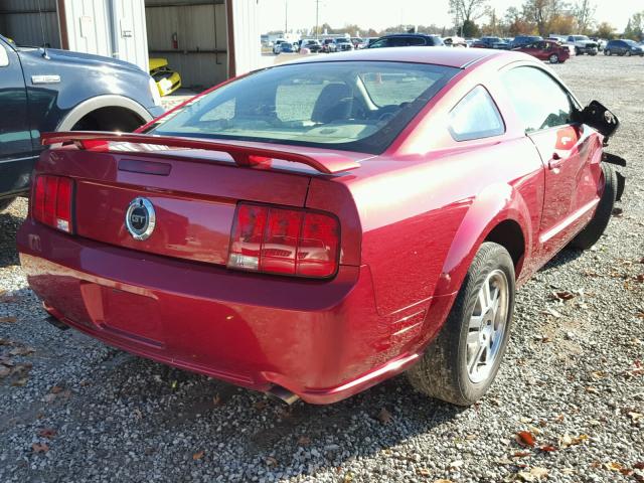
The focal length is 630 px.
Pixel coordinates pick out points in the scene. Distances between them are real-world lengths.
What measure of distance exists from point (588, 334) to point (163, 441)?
2.48 metres

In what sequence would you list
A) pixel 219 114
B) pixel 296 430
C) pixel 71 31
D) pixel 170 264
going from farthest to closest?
pixel 71 31, pixel 219 114, pixel 296 430, pixel 170 264

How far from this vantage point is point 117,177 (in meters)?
2.36

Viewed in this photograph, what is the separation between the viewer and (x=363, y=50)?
12.1 feet

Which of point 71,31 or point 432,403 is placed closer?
point 432,403

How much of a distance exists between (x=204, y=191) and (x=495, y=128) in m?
1.60

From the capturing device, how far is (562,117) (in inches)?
156

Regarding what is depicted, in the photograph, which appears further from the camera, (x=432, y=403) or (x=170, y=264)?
(x=432, y=403)

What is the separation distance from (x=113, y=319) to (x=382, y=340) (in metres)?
1.05

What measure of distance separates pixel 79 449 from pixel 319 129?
5.49 feet

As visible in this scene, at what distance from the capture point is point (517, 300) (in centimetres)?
414

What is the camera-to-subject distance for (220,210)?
7.11ft

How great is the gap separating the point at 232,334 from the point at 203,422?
0.78 metres

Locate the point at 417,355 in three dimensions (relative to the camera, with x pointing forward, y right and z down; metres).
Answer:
(2.46, 0.37, 0.44)

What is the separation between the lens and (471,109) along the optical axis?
9.72 ft

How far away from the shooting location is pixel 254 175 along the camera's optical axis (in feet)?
7.01

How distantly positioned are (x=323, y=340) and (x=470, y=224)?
2.88 feet

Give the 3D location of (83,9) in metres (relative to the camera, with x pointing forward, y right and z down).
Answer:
(10.88, -4.12, -3.99)

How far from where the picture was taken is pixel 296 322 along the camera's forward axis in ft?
6.70

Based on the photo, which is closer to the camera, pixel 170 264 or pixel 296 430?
pixel 170 264

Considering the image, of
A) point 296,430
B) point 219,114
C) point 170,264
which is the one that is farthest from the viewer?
point 219,114

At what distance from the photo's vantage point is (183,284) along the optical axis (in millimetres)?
2189

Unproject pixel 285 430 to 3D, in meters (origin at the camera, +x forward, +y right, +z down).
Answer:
(2.69, -0.16, 0.80)
